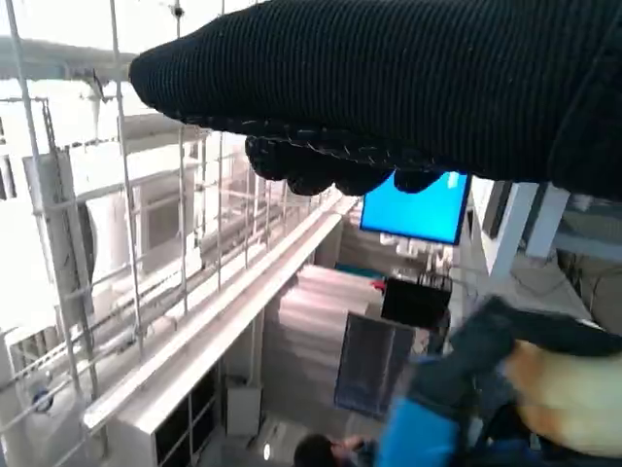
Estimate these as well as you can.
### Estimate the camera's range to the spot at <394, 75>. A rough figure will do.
6cm, roughly.

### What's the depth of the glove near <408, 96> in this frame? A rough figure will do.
Close to 6cm.

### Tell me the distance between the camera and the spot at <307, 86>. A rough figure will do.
Estimated at 6cm.

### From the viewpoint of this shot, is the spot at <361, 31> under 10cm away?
Yes

